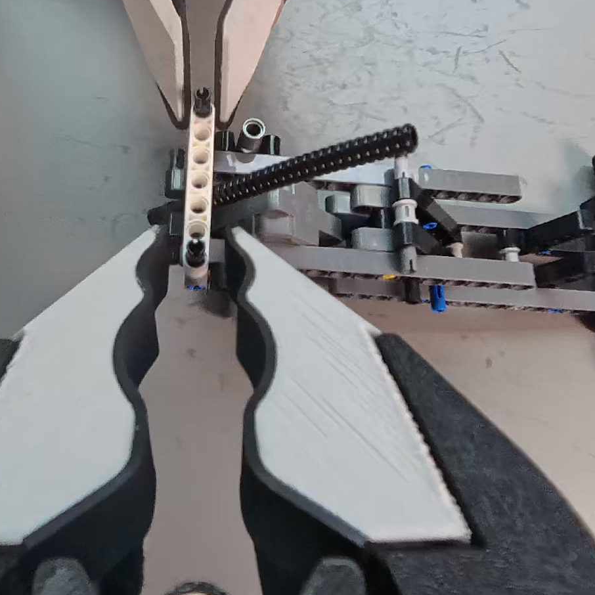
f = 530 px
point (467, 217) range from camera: 8.7 in
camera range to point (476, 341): 9.1 in
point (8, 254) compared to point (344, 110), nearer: point (8, 254)
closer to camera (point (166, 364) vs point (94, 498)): point (94, 498)
